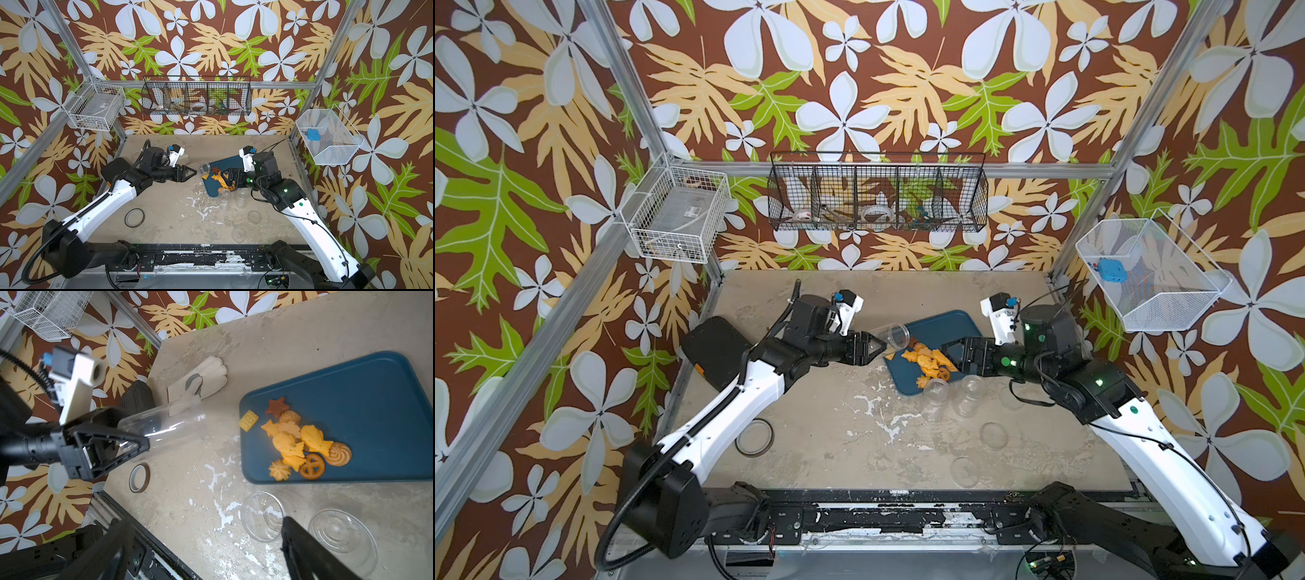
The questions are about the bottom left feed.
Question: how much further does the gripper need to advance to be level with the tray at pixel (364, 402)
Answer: 23.5 centimetres

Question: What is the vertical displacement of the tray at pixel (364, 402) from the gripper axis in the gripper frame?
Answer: 0.1 centimetres up

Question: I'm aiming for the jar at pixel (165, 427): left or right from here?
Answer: left

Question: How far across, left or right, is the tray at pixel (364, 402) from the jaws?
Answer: 29.3 centimetres right

